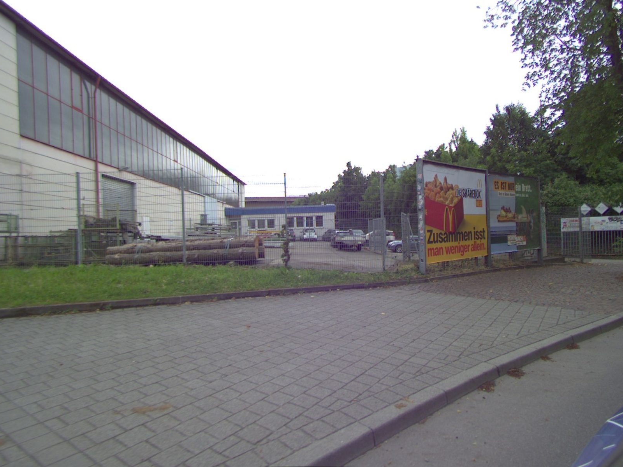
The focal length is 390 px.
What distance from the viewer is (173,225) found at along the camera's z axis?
2998cm

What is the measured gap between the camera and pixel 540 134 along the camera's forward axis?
30.1 m

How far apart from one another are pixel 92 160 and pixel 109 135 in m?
2.51

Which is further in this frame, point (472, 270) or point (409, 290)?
point (472, 270)

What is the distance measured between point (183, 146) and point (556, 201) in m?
29.3

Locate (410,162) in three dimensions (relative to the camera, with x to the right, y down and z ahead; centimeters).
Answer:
(1270, -868, 4943)

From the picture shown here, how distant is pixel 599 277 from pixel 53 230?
63.4ft

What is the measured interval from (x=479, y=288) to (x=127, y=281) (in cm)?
742

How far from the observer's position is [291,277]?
846 centimetres

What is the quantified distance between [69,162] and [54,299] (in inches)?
531

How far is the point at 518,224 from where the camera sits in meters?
13.6

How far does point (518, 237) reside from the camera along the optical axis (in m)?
13.5

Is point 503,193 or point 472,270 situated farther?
point 503,193

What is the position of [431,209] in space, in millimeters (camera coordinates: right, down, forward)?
(3181, -596, 10248)

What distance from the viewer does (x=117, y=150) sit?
2172 cm

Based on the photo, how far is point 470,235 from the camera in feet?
38.0

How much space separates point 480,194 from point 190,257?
8.76m

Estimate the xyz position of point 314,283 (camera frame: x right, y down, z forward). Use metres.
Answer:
(0.06, 1.03, 8.29)

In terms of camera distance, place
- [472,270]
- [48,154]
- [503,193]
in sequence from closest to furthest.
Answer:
[472,270] < [503,193] < [48,154]

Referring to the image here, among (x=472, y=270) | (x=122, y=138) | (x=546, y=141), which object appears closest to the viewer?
(x=472, y=270)

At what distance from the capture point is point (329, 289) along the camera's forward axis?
825 cm

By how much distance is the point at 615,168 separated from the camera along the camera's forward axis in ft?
92.1

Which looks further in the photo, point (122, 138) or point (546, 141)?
point (546, 141)
